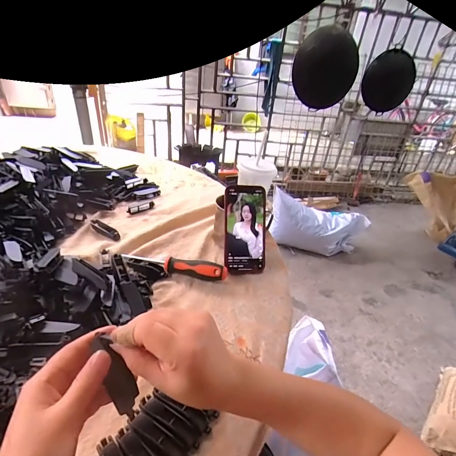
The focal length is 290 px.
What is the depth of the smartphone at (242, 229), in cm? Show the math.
Edge pixels: (245, 185), (245, 273)
Physical span parallel to the image plane ≈ 16.2 cm
Span in the image = 273 - 185 = 88 px
Distance = focal length * physical span / span in the image = 290 * 16.2 / 88 = 53.4 cm
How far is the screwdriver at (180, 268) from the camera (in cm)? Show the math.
Edge pixels: (121, 256), (227, 274)
Physical span parallel to the image plane ≈ 19.0 cm
Span in the image = sqrt((227 - 121)^2 + (274 - 256)^2) = 108 px
Distance = focal length * physical span / span in the image = 290 * 19.0 / 108 = 51.0 cm
